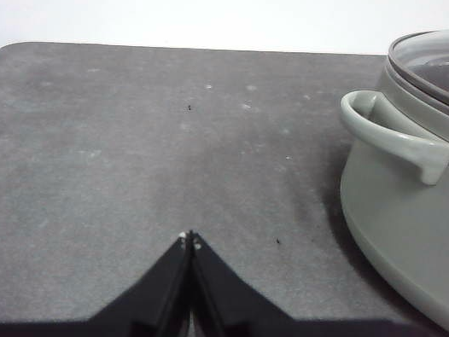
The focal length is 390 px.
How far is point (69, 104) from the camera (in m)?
0.505
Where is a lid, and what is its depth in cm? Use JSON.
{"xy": [423, 57], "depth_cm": 29.7}
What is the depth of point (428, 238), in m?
0.216
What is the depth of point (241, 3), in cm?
68.7
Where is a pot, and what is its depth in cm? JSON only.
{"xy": [399, 181], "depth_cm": 22.5}
